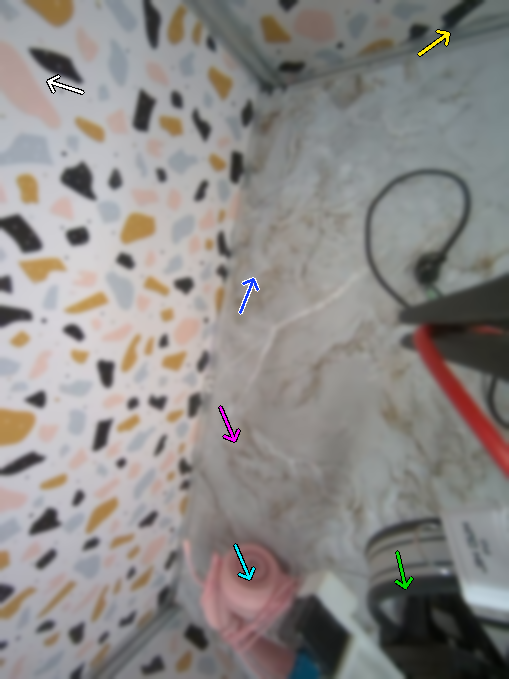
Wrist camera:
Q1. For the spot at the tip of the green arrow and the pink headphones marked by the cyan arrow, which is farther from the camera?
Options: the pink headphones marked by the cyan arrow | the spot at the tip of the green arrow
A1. the pink headphones marked by the cyan arrow

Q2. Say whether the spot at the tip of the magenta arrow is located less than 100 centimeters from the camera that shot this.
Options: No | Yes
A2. Yes

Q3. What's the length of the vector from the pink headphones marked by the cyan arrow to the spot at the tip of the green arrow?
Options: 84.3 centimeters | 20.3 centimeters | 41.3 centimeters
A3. 41.3 centimeters

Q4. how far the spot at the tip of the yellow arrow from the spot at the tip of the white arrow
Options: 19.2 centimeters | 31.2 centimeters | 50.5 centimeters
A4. 50.5 centimeters

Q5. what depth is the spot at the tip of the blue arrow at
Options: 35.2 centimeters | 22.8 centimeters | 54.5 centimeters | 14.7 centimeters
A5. 54.5 centimeters

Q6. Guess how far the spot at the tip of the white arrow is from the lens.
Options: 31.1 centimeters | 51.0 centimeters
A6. 31.1 centimeters

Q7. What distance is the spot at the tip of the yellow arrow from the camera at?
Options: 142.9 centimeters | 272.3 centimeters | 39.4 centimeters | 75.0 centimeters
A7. 39.4 centimeters

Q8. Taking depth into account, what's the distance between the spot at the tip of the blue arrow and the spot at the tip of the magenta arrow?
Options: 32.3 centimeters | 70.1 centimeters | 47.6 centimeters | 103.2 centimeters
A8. 32.3 centimeters

